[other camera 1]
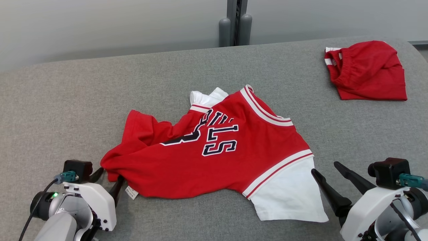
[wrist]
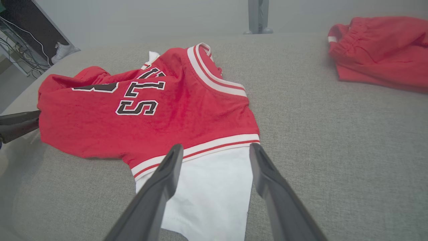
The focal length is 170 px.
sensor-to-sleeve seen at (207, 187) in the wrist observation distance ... 18.2 cm
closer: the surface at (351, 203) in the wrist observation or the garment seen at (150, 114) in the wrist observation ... the surface at (351, 203) in the wrist observation
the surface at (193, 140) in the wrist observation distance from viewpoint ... 21.2 cm
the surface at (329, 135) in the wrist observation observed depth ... 18.8 cm
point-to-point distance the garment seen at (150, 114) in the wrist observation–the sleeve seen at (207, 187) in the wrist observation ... 13.2 cm
